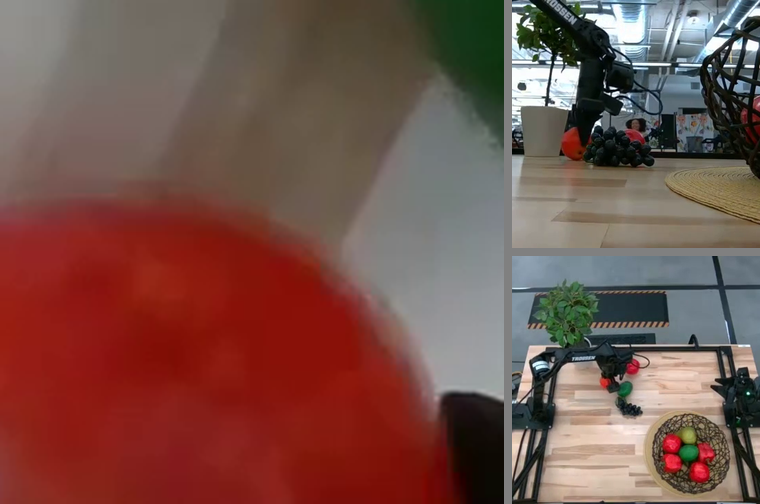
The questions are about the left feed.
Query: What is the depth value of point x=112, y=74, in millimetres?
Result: 130 millimetres.
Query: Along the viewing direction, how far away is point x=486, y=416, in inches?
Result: 4.3 inches.
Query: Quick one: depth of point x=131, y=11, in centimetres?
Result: 12.7 centimetres.
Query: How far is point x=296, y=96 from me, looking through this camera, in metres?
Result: 0.136 metres.
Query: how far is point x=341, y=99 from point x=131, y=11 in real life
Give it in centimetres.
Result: 2.9 centimetres.
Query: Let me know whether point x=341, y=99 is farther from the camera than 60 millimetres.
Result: Yes.
